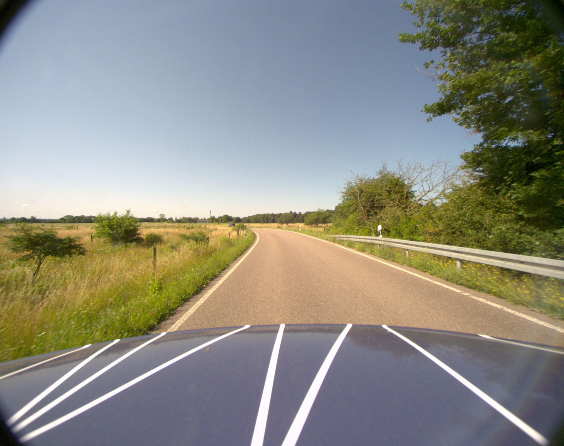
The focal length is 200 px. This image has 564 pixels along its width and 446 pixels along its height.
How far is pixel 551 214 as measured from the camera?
485 cm

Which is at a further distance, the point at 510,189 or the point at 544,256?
the point at 510,189

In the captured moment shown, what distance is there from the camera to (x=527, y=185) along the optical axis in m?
6.08

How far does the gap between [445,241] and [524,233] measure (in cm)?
242

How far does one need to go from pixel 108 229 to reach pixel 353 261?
67.7 ft

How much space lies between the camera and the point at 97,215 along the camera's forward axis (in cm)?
1800

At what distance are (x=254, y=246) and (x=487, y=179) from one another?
41.3 ft

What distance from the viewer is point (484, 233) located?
21.3 ft

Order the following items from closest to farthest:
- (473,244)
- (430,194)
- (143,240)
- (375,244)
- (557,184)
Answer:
(557,184)
(473,244)
(375,244)
(430,194)
(143,240)

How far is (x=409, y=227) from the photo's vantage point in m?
12.1

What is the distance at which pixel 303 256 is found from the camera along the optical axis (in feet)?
31.6

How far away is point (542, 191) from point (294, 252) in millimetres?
8579

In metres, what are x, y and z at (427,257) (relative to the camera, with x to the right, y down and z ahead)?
(4.25, 0.96, 5.81)

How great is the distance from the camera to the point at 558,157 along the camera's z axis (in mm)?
5003

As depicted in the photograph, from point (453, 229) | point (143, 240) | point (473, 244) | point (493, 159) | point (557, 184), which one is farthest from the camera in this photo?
point (143, 240)

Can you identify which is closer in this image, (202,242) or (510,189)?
(510,189)

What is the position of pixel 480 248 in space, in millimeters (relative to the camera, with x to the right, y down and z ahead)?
(6529, 762, 6558)

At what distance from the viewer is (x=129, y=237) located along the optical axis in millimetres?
18258

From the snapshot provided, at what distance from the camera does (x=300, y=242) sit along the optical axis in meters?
15.7

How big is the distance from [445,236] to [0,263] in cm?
1928

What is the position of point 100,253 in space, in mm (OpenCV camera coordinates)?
(-13293, 2063, 14404)

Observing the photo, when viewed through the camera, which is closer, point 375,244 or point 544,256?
point 544,256

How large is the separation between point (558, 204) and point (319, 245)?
393 inches
